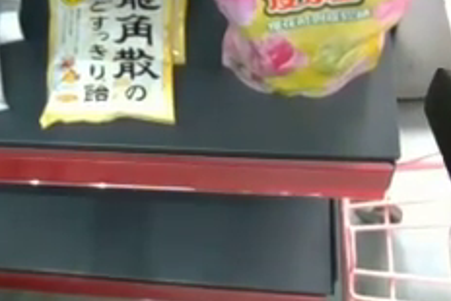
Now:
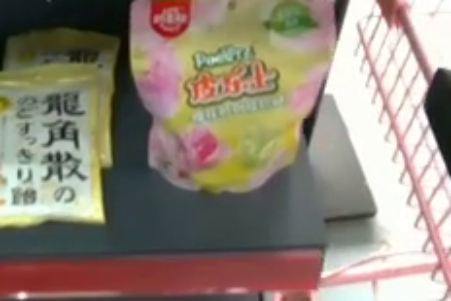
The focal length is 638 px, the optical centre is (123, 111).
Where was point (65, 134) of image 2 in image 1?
[138, 30]
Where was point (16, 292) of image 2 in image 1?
[94, 182]
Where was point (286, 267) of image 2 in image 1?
[357, 176]
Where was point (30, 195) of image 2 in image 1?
[102, 92]
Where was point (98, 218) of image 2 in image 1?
[168, 118]
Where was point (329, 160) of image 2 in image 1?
[421, 38]
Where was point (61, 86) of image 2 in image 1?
out of view
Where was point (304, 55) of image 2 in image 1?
out of view
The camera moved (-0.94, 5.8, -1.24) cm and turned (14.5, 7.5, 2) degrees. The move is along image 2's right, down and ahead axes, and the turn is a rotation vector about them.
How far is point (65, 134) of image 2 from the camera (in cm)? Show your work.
In image 1: (138, 30)
Lens distortion: small
Corrected for the turn = (138, 30) rotated by (-14.5, -7.5, -2) degrees = (54, 194)
Parallax in y = 194 - 134 = 60 px
Pixels from centre = 194 - 111 = 83 px
Depth = (focal length * move down - pixels from centre * move ahead) / parallax = (638 * 5.8 - 83 * (-1.24)) / 60 = (3700.4 - (-102.92)) / 60 = 3803.32 / 60 = 63.4 cm
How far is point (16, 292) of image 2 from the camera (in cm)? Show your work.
In image 1: (94, 182)
Lens distortion: small
Corrected for the turn = (94, 182) rotated by (-14.5, -7.5, -2) degrees = (10, 359)
Parallax in y = 359 - 292 = 67 px
Pixels from centre = 359 - 111 = 248 px
Depth = (focal length * move down - pixels from centre * move ahead) / parallax = (638 * 5.8 - 248 * (-1.24)) / 67 = (3700.4 - (-307.52)) / 67 = 4007.92 / 67 = 59.8 cm
